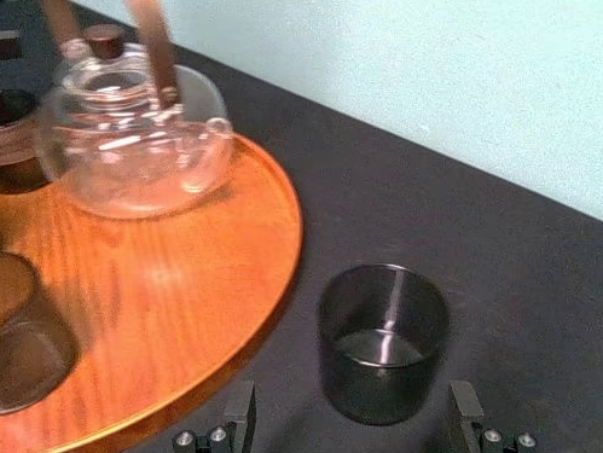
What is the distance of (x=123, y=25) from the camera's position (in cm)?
70.9

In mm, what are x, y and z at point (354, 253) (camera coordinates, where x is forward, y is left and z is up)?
(342, -39, -19)

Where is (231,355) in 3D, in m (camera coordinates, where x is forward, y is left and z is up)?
(0.264, 0.039, -0.072)

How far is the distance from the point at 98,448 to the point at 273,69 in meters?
0.42

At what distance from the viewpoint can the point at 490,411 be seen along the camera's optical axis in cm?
24.7

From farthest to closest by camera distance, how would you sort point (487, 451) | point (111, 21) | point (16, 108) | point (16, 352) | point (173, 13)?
point (111, 21)
point (173, 13)
point (16, 108)
point (16, 352)
point (487, 451)

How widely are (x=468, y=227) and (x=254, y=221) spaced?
163 mm

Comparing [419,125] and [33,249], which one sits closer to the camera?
[33,249]

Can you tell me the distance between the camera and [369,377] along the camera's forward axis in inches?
8.61

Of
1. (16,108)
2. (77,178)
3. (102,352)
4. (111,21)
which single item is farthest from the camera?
(111,21)

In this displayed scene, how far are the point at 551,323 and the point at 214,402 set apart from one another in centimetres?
21.1

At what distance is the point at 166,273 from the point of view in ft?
1.09

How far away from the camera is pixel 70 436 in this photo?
0.808ft

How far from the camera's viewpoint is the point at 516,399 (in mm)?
251

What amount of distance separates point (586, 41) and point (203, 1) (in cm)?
41.6

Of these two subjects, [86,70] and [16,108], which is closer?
[86,70]

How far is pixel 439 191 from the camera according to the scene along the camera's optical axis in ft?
1.28

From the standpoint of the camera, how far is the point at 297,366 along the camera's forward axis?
27.6cm

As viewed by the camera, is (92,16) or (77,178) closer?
(77,178)

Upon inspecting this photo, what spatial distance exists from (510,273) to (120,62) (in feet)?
1.01

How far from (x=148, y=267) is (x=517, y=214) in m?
0.28

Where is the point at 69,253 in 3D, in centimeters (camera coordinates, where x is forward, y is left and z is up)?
(35.2, 16.6, -2.0)

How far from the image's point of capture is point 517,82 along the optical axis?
13.93 inches
